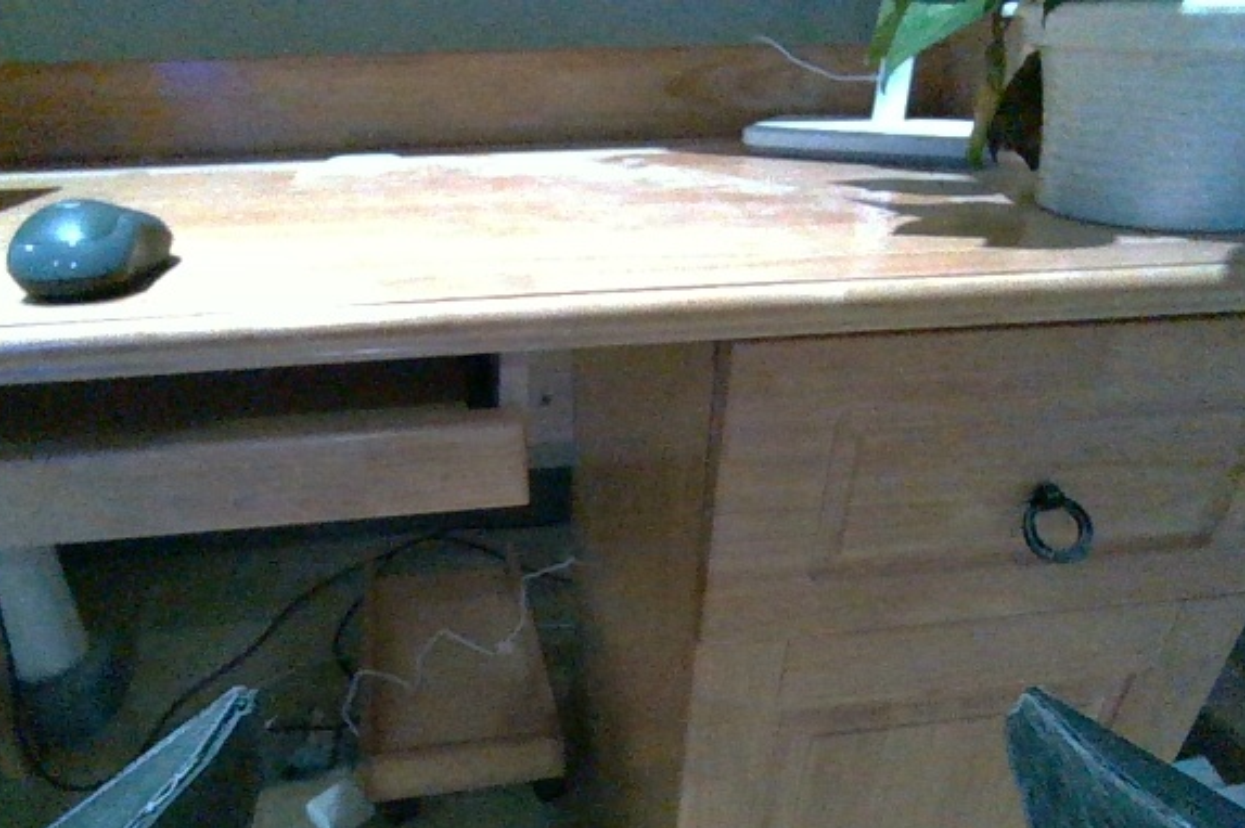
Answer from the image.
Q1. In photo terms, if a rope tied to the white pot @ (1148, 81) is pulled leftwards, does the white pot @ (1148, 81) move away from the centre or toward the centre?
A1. toward the centre

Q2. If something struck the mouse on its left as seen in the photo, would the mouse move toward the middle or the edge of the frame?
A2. the middle

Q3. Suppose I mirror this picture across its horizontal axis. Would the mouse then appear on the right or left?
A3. left

